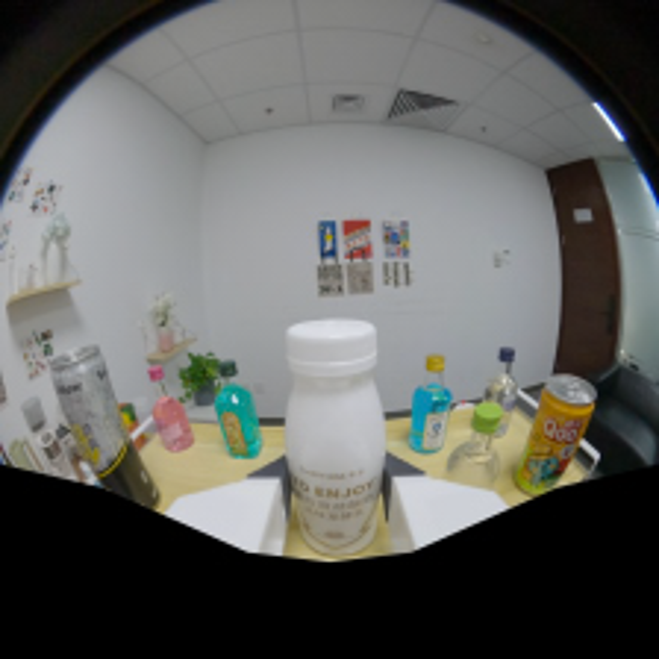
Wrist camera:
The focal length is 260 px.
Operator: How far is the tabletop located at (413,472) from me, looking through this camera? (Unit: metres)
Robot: roughly 0.098 metres
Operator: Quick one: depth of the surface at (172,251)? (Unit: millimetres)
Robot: roughly 1402 millimetres
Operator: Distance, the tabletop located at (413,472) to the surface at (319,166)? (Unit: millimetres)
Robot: roughly 2098 millimetres
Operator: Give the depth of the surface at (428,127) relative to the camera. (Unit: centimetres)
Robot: roughly 157.9 centimetres
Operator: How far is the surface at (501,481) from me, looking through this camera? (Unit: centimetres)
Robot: roughly 15.9 centimetres
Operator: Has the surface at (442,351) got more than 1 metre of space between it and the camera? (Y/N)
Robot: Y
